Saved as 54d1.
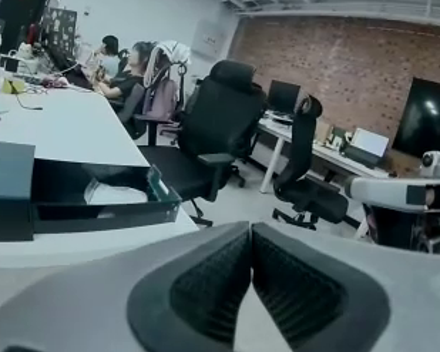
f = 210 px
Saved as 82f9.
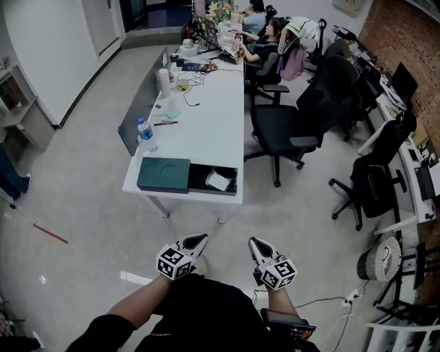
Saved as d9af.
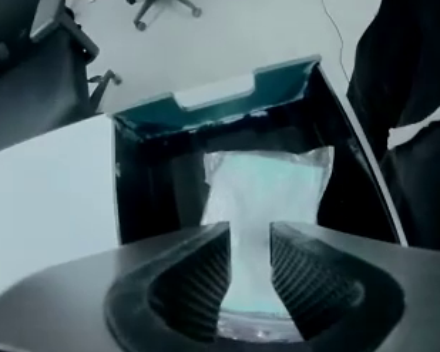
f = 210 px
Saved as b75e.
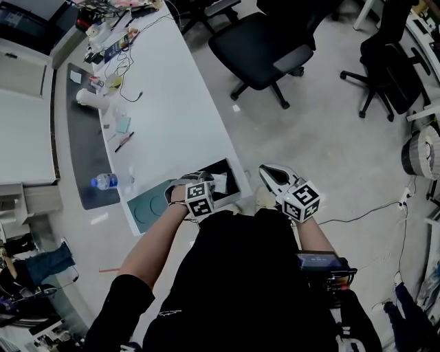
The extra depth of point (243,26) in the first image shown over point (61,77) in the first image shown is 2.63 meters.
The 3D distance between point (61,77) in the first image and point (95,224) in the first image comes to 1.16 meters.
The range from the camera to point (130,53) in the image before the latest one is 1.16 meters.
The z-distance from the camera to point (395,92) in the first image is 1.88 meters.
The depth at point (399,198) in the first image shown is 0.17 meters.
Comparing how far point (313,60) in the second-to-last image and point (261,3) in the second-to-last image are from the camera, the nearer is point (313,60) in the second-to-last image.
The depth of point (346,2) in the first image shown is 2.13 meters.
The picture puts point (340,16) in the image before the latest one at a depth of 0.98 meters.
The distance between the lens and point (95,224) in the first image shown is 0.32 meters.
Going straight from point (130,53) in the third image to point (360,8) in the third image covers 1.58 meters.
